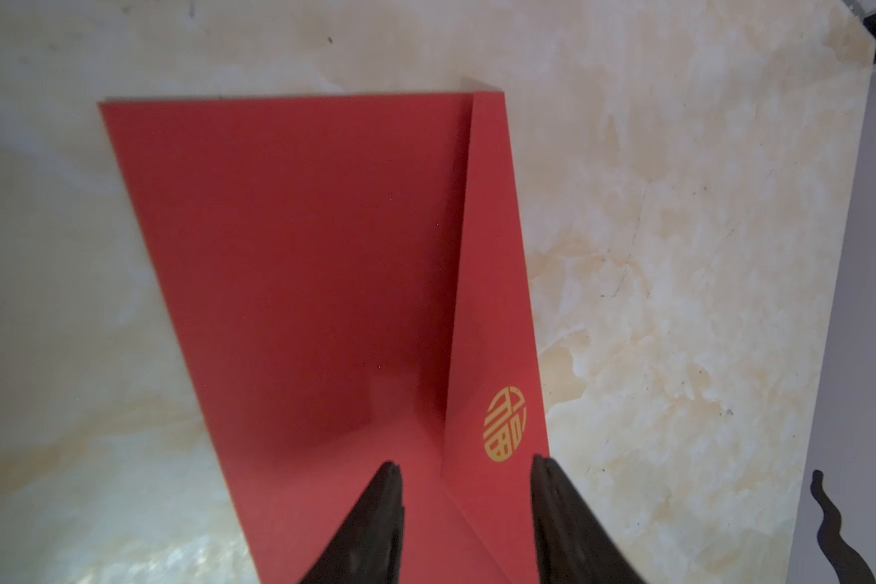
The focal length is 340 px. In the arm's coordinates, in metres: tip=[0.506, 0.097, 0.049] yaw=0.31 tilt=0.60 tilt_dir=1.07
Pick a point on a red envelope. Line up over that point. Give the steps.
Red envelope: pixel (327, 217)
Going straight down, the gripper lands at: (430, 428)
Error right in the image ≈ -0.034 m
Error up in the image ≈ 0.070 m
Image right, in the arm's axes = (cos(yaw), sin(yaw)) = (cos(0.31), sin(0.31)) = (0.952, 0.305)
Image up, in the arm's axes = (-sin(yaw), cos(yaw)) = (-0.305, 0.952)
Move = error right · image right + error up · image up = -0.034 · (0.952, 0.305) + 0.070 · (-0.305, 0.952) = (-0.054, 0.056) m
Goal = tip + move = (0.506, 0.097) + (-0.054, 0.056) = (0.452, 0.153) m
Distance to move = √((-0.054)² + 0.056²) = 0.078 m
Lined up to begin with (within 0.02 m)? 0.078 ≥ 0.02, so no
